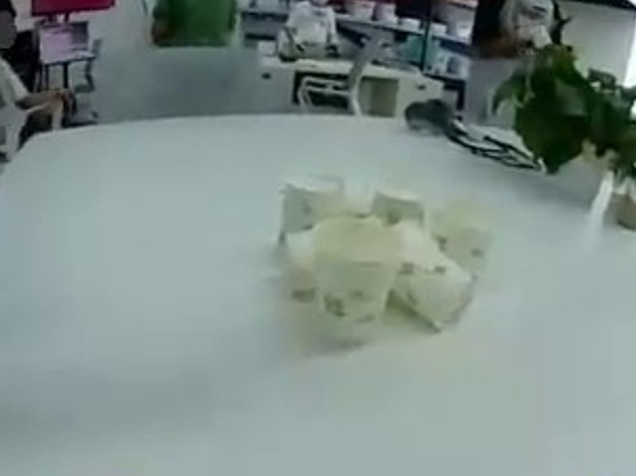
The distance between the lens and the surface at x=66, y=357 is 30.7 cm.
The camera sees the surface at x=590, y=184 at a depth of 79.3 cm.
Along the camera's viewing axis, the surface at x=163, y=357 is 32.1 cm out.
The distance between the lens and the surface at x=51, y=9 is 209.3 cm.
Measured from the camera, the surface at x=24, y=38 is 259.3 cm away.
The camera sees the surface at x=281, y=251 at a depth of 48.9 cm.
In camera coordinates, the surface at x=190, y=5 has a depth of 208.2 cm.
